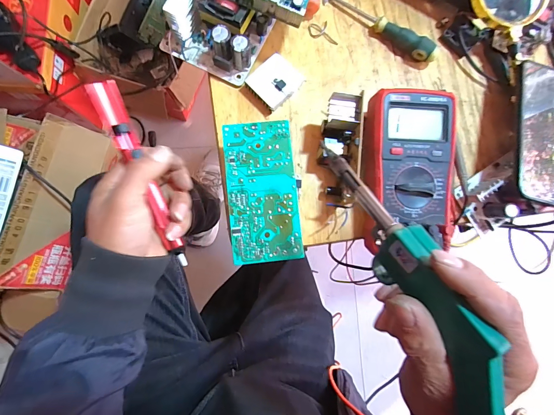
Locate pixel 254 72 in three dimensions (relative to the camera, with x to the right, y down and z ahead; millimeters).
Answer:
(-26, -159, 371)

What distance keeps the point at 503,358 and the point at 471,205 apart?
0.804 feet

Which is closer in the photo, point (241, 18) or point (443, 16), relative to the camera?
point (241, 18)

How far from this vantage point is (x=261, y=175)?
331 millimetres

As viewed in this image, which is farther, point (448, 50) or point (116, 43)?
point (116, 43)

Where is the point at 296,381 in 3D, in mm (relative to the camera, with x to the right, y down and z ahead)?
(29, 263, 475)

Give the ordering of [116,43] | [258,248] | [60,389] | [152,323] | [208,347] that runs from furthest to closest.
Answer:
1. [116,43]
2. [208,347]
3. [152,323]
4. [258,248]
5. [60,389]

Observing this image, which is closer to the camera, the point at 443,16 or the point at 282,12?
the point at 282,12

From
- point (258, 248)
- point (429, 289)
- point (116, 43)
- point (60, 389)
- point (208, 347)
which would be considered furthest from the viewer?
point (116, 43)

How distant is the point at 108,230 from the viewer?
0.837ft

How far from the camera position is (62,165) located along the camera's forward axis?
0.571 meters

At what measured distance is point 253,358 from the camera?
0.477 meters

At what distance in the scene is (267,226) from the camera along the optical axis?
325 millimetres

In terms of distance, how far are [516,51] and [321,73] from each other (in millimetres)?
227

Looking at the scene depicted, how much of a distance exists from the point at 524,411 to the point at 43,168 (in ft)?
4.157

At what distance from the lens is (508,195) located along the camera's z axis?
355 millimetres

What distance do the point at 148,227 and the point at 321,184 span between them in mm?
199

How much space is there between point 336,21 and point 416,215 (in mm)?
262

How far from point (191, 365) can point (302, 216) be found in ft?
0.853

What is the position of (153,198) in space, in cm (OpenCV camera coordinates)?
(-11.9, -0.8, 30.2)

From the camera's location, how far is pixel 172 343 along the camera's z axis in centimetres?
41.3

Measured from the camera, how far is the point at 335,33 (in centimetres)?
39.5

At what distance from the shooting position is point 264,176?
1.085 feet
